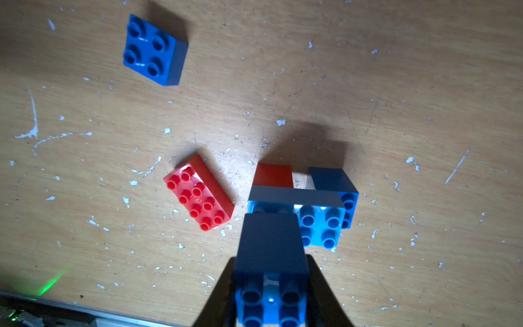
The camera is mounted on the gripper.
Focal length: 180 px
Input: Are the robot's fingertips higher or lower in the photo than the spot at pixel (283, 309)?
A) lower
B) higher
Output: B) higher
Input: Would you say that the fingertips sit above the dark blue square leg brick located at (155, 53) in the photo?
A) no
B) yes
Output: A) no
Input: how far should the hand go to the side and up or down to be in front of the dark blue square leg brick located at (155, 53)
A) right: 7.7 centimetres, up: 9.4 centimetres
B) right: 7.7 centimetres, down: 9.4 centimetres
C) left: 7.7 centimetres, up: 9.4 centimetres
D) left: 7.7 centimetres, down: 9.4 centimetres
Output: C) left: 7.7 centimetres, up: 9.4 centimetres
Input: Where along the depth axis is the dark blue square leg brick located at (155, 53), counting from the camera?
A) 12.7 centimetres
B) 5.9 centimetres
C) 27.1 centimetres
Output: A) 12.7 centimetres
